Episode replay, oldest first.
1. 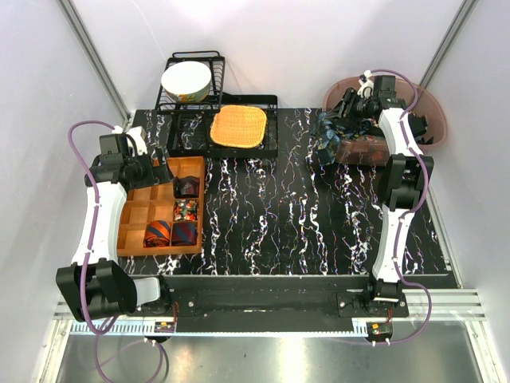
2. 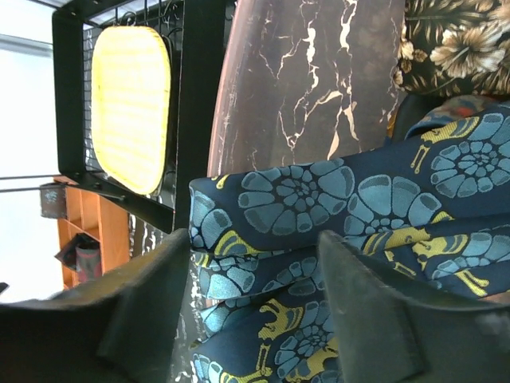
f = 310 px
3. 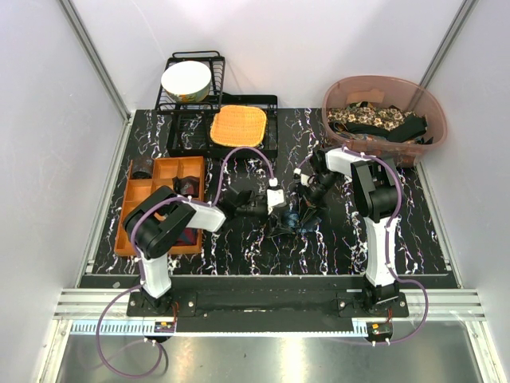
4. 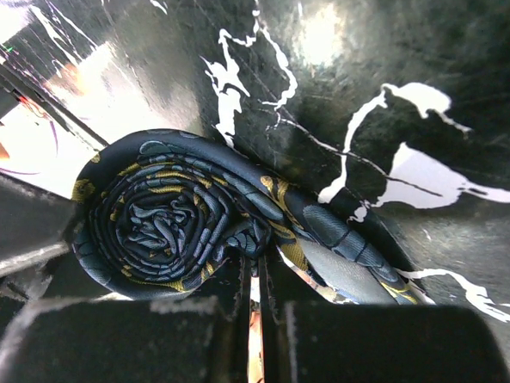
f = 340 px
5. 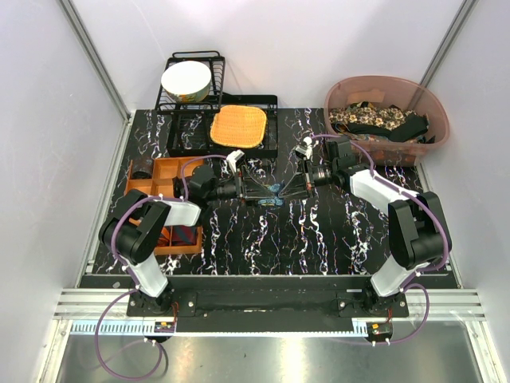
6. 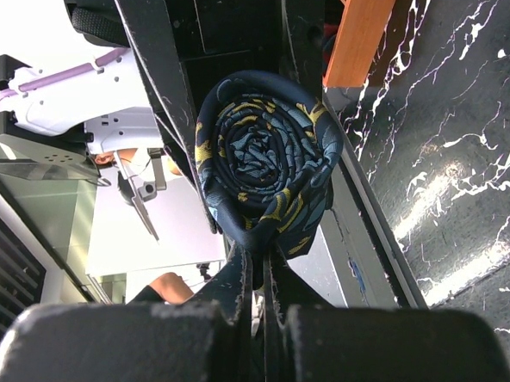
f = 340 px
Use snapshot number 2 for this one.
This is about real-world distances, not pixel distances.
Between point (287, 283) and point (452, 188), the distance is 0.088 meters.
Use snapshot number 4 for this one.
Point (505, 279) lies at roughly 0.067 meters from the camera.
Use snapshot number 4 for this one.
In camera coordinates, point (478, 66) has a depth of 0.037 meters.
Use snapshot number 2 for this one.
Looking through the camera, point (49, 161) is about 0.784 meters away.
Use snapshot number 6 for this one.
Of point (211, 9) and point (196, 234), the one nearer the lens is point (211, 9).
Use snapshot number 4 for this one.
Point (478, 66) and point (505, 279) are 0.050 meters apart.
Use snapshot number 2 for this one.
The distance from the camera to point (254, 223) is 0.141 meters.
